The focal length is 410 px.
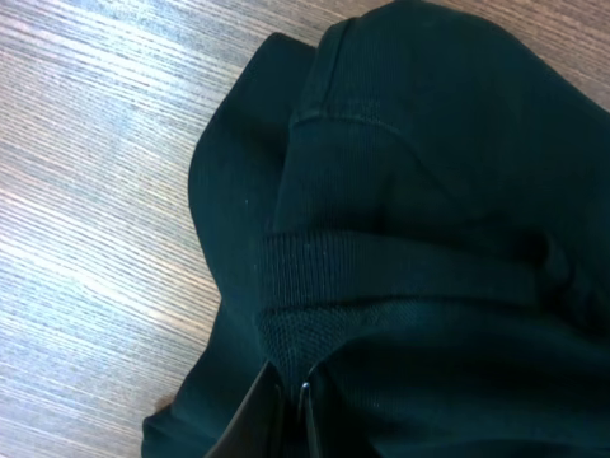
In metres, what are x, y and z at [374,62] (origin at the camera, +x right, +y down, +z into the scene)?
(0.028, -0.068, 0.168)

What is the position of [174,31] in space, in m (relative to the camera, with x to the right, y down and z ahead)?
(-0.057, -0.087, 0.179)

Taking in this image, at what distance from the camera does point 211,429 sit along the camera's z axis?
0.208m

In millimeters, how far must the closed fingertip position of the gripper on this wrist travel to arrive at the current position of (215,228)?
99

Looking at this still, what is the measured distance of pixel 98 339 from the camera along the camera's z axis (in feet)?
0.715

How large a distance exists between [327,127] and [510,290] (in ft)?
0.356

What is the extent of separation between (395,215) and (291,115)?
6.1 cm

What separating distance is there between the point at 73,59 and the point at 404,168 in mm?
156

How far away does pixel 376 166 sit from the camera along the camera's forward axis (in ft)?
0.569

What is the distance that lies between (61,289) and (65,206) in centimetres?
4.5

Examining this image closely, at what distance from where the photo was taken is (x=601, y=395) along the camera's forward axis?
198 millimetres

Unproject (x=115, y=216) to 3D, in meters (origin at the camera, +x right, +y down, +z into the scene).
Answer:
(-0.093, -0.006, 0.201)

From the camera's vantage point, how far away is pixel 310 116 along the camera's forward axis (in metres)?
0.169

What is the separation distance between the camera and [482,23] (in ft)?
0.568

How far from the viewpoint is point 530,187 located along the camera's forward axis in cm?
18.7

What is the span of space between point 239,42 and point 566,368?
214 millimetres

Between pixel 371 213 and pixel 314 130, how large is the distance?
41mm

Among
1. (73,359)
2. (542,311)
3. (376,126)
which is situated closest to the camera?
(376,126)

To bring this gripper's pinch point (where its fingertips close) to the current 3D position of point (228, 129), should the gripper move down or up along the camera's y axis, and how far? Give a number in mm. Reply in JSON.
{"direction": "up", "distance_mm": 77}

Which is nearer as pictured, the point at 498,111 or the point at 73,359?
the point at 498,111

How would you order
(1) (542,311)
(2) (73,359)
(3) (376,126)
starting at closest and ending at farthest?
(3) (376,126) < (1) (542,311) < (2) (73,359)

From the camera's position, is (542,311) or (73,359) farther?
(73,359)

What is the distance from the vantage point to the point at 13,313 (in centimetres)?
21.6

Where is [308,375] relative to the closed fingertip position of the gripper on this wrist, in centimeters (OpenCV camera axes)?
(0.3, -0.5, -1.4)

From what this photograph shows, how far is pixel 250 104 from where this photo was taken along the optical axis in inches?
6.95

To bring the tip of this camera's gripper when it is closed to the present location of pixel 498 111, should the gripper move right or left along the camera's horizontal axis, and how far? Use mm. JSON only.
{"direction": "right", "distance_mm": 85}

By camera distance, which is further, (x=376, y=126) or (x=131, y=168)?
(x=131, y=168)
